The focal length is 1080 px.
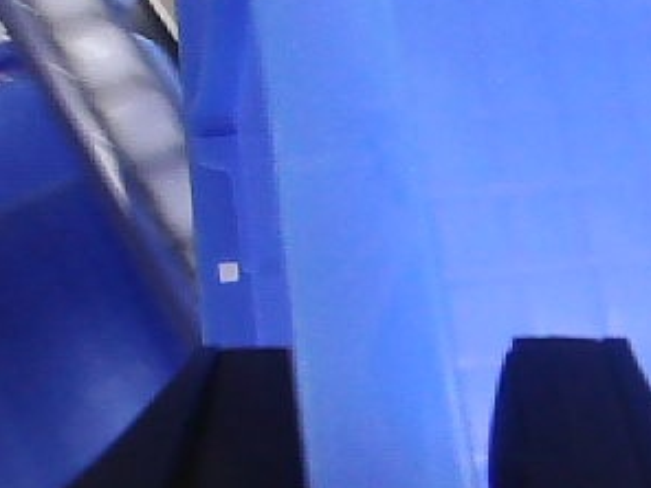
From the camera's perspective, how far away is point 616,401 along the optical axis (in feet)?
0.313

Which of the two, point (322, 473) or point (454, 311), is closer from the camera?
point (322, 473)

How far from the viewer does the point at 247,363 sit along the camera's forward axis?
10.7 cm

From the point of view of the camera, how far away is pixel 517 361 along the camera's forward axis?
0.332 ft

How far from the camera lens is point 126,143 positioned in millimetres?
406

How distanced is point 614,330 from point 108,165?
20.2cm

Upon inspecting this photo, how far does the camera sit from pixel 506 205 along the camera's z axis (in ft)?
0.943

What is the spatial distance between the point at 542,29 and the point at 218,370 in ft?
0.726

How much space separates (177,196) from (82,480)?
12.17 inches

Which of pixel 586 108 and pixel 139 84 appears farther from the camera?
pixel 139 84

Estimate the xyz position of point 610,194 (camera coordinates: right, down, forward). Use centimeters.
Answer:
(7.7, -1.3, 29.1)

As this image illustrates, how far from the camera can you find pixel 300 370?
0.111 m

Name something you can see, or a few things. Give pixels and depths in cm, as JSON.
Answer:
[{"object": "roller track", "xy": [45, 25], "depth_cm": 42.9}]

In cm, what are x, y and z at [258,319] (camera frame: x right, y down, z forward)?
(-1.5, 1.7, 24.8)

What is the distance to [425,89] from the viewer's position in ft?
0.966

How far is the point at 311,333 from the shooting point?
0.115m

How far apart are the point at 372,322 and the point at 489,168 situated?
180 millimetres

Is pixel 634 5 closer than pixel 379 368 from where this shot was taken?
No
